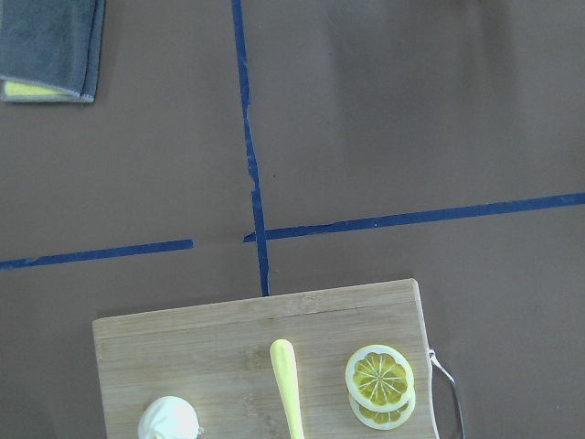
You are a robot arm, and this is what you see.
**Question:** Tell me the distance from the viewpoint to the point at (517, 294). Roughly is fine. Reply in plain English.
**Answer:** 38 centimeters.

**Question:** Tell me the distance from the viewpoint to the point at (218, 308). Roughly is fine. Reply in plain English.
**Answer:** 41 centimeters.

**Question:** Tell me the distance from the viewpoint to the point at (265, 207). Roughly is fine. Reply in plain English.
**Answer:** 42 centimeters.

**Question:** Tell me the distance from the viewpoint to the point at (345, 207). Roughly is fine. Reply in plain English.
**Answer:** 41 centimeters.

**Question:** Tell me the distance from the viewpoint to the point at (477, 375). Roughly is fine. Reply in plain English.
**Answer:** 38 centimeters.

